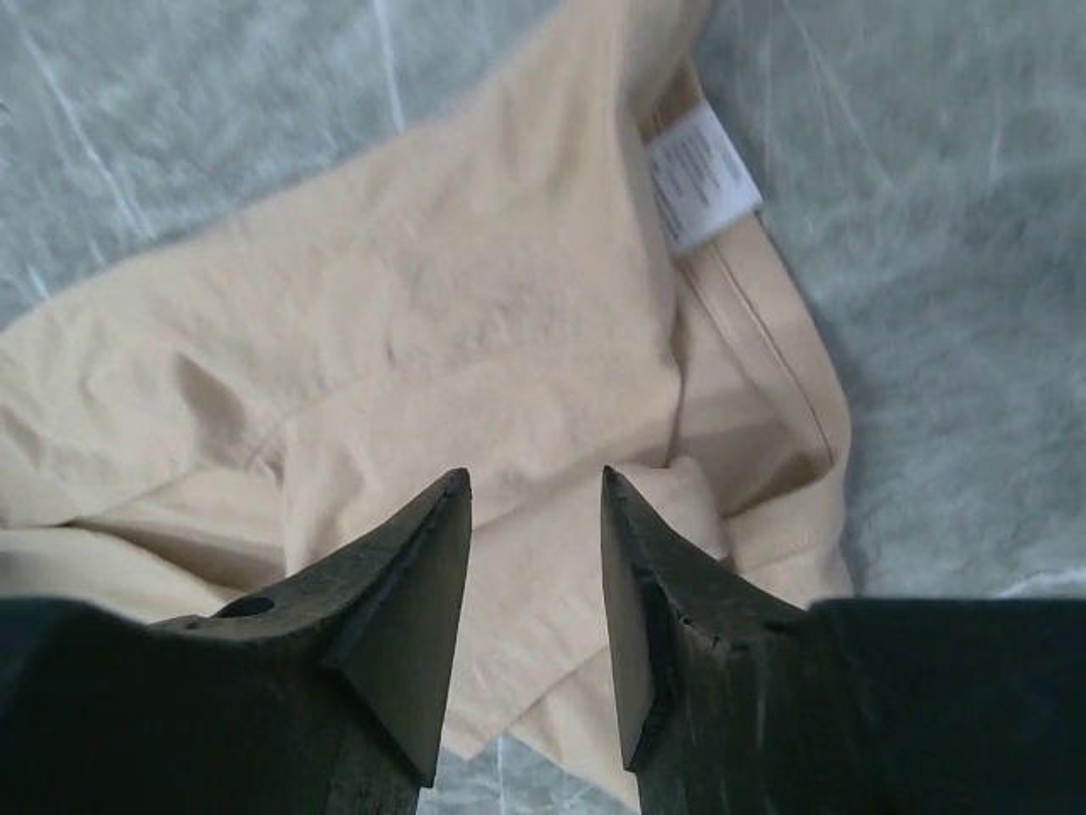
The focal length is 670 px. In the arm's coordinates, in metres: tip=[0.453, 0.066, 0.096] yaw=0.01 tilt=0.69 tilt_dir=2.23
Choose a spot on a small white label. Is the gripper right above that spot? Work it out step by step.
Small white label: pixel (703, 185)
Where the gripper would land: (655, 384)
Offset right in the image ≈ 0.011 m
Offset up in the image ≈ 0.062 m
Image right, in the arm's axes = (cos(yaw), sin(yaw)) = (cos(0.01), sin(0.01)) = (1.000, 0.010)
Image up, in the arm's axes = (-sin(yaw), cos(yaw)) = (-0.010, 1.000)
Move = offset right × image right + offset up × image up = 0.011 × (1.000, 0.010) + 0.062 × (-0.010, 1.000) = (0.010, 0.062) m
Target = tip + move = (0.453, 0.066) + (0.010, 0.062) = (0.463, 0.128) m
Distance to move = √(0.010² + 0.062²) = 0.063 m
Lined up (within 0.02 m)? 0.063 ≥ 0.02, so no
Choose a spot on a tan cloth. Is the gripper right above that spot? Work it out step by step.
Tan cloth: pixel (465, 297)
Where the gripper would land: (655, 384)
Offset right in the image ≈ -0.073 m
Offset up in the image ≈ 0.023 m
Image right, in the arm's axes = (cos(yaw), sin(yaw)) = (cos(0.01), sin(0.01)) = (1.000, 0.010)
Image up, in the arm's axes = (-sin(yaw), cos(yaw)) = (-0.010, 1.000)
Move = offset right × image right + offset up × image up = -0.073 × (1.000, 0.010) + 0.023 × (-0.010, 1.000) = (-0.073, 0.022) m
Target = tip + move = (0.453, 0.066) + (-0.073, 0.022) = (0.380, 0.088) m
Distance to move = √((-0.073)² + 0.022²) = 0.076 m
Lined up (within 0.02 m)? 0.076 ≥ 0.02, so no
